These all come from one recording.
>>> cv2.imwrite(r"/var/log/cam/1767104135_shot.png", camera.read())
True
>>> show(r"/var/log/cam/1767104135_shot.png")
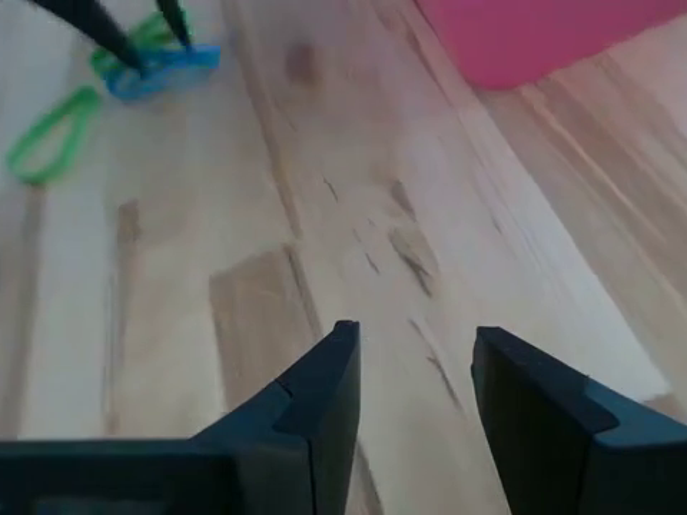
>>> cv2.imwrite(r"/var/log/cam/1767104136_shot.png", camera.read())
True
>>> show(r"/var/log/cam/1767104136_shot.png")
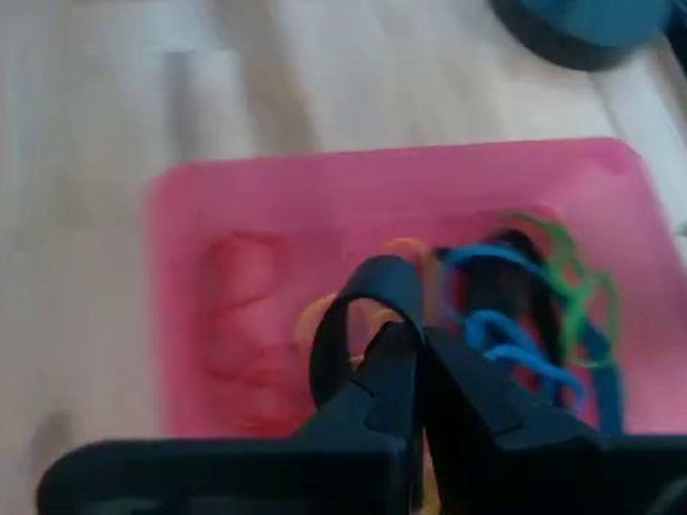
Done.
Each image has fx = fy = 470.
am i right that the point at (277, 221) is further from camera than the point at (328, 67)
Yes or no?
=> No.
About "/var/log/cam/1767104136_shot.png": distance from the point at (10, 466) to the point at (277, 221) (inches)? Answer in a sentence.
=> That's roughly 7 inches.
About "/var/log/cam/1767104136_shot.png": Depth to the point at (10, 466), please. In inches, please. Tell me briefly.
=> Close to 9 inches.
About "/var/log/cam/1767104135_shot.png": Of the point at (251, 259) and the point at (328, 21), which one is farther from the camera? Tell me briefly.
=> Farther: the point at (328, 21)
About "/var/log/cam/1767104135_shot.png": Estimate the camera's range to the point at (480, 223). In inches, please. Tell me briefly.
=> Maybe 6 inches.
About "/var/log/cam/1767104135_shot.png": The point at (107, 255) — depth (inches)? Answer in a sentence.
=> The depth is 9 inches.
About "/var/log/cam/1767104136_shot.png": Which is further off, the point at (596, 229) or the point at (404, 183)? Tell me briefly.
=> The point at (596, 229), by depth.
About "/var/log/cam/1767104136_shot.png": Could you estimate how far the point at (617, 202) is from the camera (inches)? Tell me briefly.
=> Around 11 inches.
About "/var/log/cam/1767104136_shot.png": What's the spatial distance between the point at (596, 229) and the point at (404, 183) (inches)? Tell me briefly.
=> approx 5 inches
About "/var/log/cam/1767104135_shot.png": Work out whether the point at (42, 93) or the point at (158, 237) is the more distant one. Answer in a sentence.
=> The point at (42, 93) is deeper.
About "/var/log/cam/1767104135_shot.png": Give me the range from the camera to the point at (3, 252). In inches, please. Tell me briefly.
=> Approximately 10 inches.
